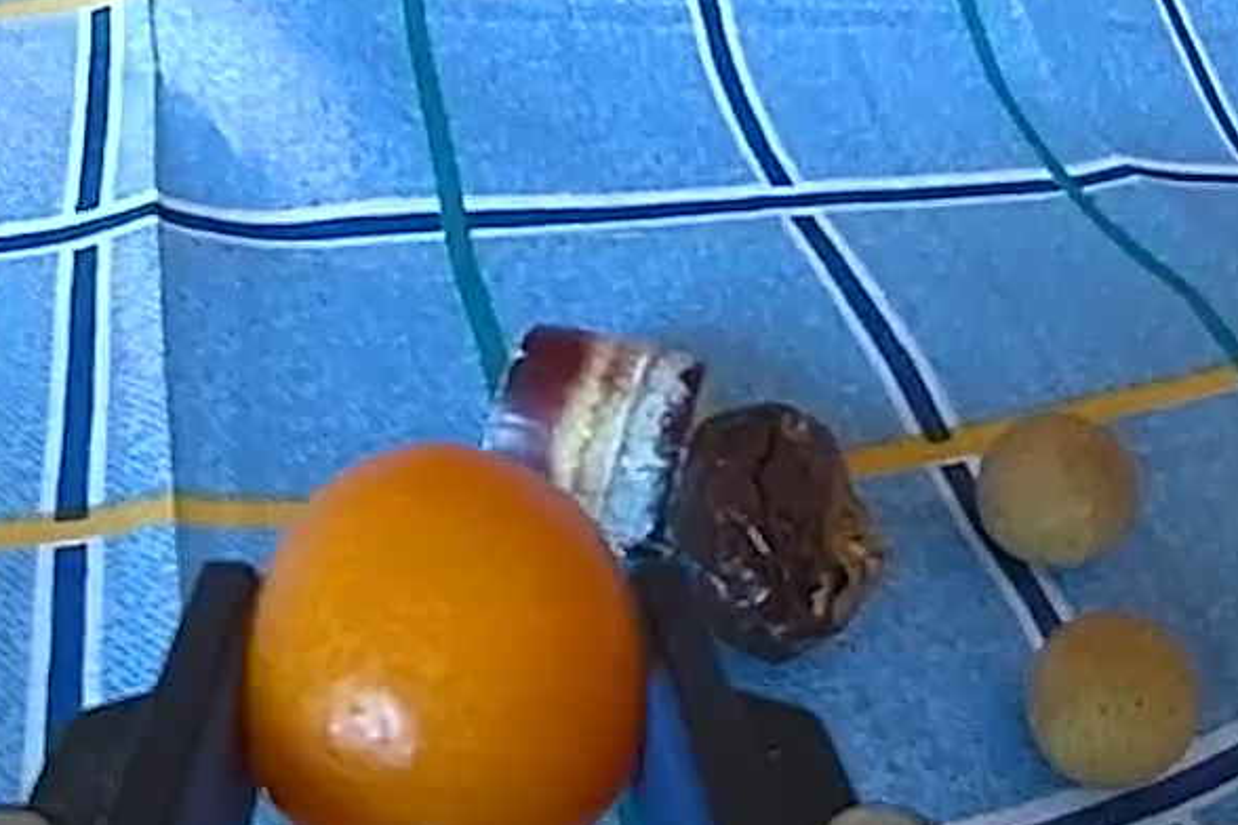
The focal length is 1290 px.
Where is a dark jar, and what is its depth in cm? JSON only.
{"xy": [607, 426], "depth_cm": 18.8}
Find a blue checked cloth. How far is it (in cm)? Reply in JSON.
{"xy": [270, 142], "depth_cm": 28.0}
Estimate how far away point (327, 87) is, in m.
0.29
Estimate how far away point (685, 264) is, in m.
0.26
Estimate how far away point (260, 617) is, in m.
0.10
